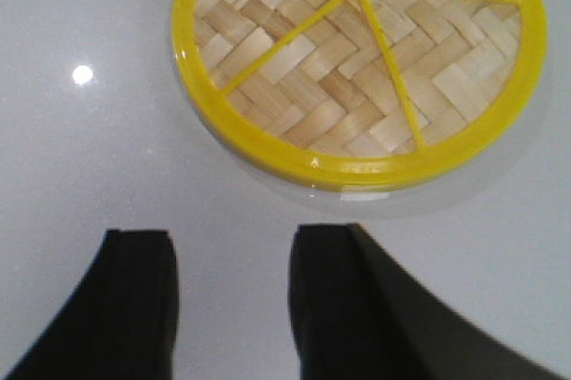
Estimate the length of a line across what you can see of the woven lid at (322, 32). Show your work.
Actual size ≈ 21.7 cm
Edge pixels: (172, 32), (544, 32)
Size in the image = 544 - 172 = 372 px
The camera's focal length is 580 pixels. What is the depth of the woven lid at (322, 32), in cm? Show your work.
Distance from the camera = focal length · actual size / size in the image = 580 · 21.7 / 372 = 33.8 cm
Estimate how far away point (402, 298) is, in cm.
8.7
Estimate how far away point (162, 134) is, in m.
0.35
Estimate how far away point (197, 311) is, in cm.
30.5
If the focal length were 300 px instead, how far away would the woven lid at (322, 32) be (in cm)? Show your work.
Distance from the camera = focal length · actual size / size in the image = 300 · 21.7 / 372 = 17.5 cm
